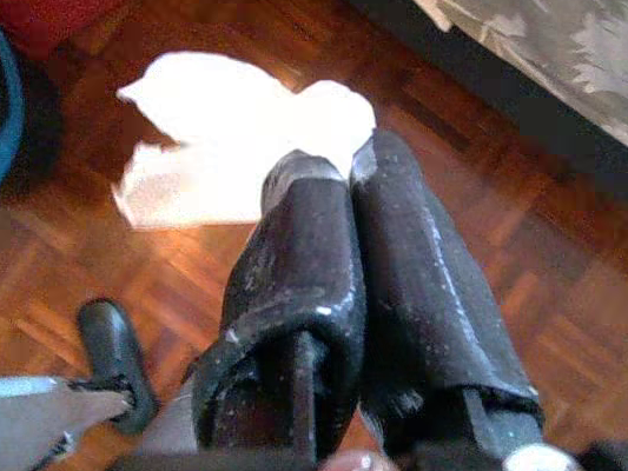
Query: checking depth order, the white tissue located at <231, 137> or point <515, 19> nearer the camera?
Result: The white tissue located at <231, 137>.
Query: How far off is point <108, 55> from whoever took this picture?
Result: 680 millimetres.
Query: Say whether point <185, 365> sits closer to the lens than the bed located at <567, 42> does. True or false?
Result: False.
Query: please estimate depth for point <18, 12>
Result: 553 millimetres.
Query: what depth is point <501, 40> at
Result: 438 millimetres.
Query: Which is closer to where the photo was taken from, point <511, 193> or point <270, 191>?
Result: Point <270, 191>.
